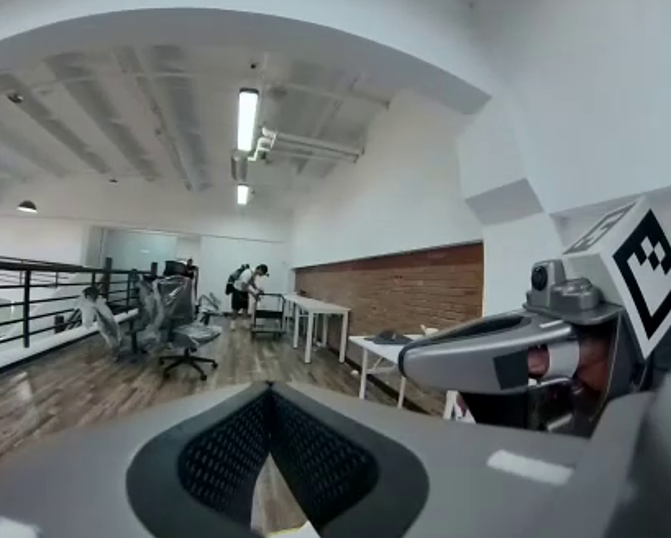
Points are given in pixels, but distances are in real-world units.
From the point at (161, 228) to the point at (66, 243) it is 228 centimeters.
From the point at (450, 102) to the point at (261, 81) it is 188 centimeters.
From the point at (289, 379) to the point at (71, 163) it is 619 centimeters.
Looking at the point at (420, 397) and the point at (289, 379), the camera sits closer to the point at (420, 397).
